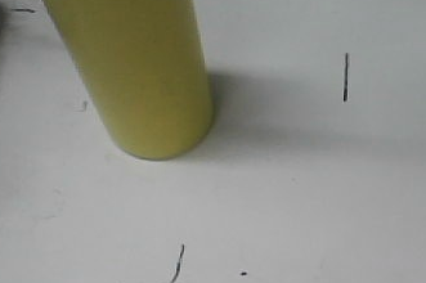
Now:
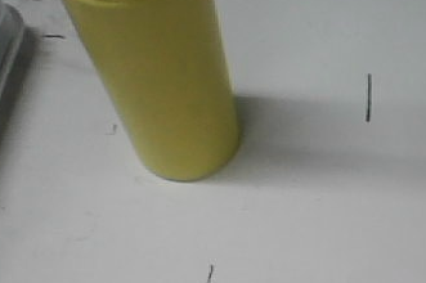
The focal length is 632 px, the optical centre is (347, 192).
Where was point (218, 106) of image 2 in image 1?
[191, 83]
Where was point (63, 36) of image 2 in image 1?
[33, 10]
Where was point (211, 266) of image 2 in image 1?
[182, 246]
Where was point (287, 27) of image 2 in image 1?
[264, 5]
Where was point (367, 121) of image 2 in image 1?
[344, 101]
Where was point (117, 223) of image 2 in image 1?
[87, 201]
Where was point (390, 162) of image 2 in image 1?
[366, 144]
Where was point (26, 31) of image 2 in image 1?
out of view
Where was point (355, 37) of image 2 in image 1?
[333, 17]
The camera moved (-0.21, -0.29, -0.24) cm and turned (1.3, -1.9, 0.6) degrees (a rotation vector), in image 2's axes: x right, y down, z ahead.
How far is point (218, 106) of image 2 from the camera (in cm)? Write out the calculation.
Same point in image 1: (191, 83)
Lens distortion: small
Corrected for the turn = (191, 83) rotated by (-1.3, 1.9, -0.6) degrees = (213, 100)
Parallax in y = 100 - 106 = -6 px, too small to triangulate
Estimated depth ≈ 33.0 cm
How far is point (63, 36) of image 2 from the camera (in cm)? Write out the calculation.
Same point in image 1: (33, 10)
Lens distortion: small
Corrected for the turn = (33, 10) rotated by (-1.3, 1.9, -0.6) degrees = (59, 31)
Parallax in y = 31 - 36 = -5 px, too small to triangulate
Estimated depth ≈ 41.6 cm
